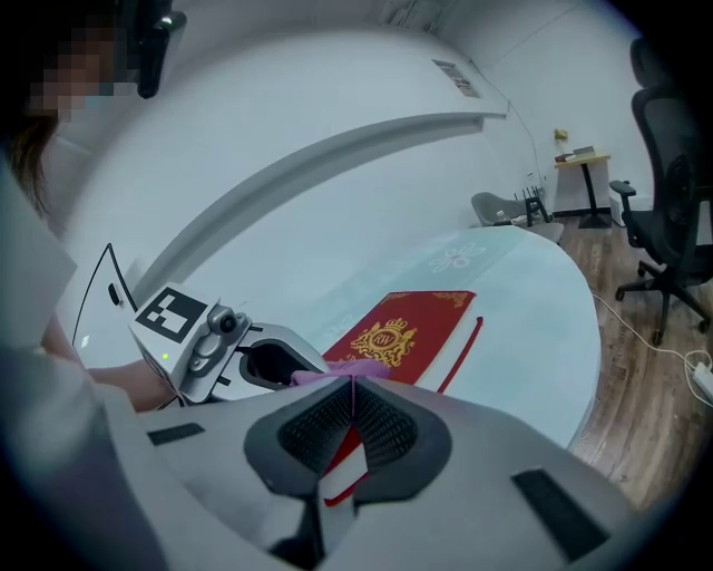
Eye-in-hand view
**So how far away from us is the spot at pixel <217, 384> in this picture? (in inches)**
around 4.3 inches

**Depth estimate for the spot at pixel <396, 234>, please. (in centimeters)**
around 102.3 centimeters

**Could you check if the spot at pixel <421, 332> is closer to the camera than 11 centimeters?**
no

